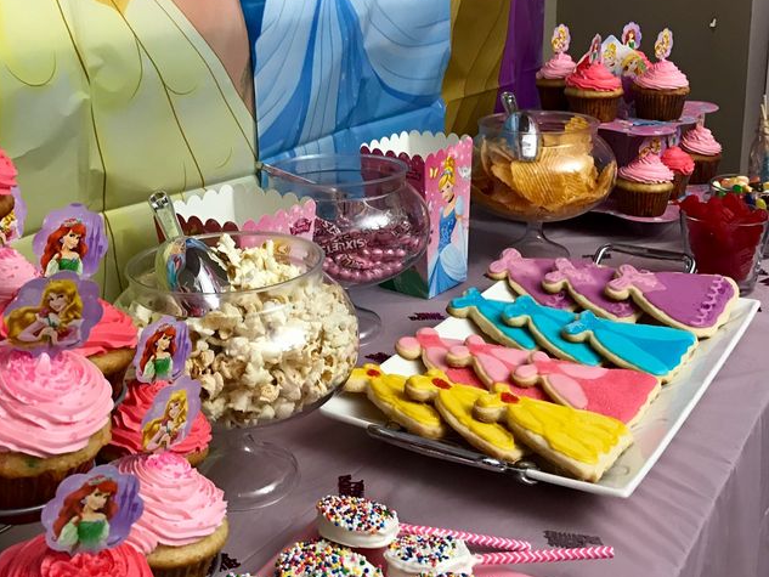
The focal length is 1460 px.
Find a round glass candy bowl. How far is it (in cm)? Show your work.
Position in the image: (256, 350)
Endpoints: (249, 233), (266, 503)
Span in pixels = sqrt((266 - 249)**2 + (503 - 233)**2) = 271 px
True span ~ 17.0 cm
Distance from the camera = focal length * true span / span in pixels = 1460 * 17.0 / 271 = 91.6 cm
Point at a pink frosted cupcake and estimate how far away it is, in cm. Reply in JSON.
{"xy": [27, 424], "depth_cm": 71.8}
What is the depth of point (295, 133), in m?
1.318
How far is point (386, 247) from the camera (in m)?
1.195
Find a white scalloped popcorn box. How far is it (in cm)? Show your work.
Position in the image: (442, 203)
Endpoints: (430, 133), (441, 293)
Span in pixels = sqrt((441 - 430)**2 + (293 - 133)**2) = 160 px
True span ~ 14.3 cm
Distance from the camera = focal length * true span / span in pixels = 1460 * 14.3 / 160 = 130.5 cm
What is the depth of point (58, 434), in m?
0.719
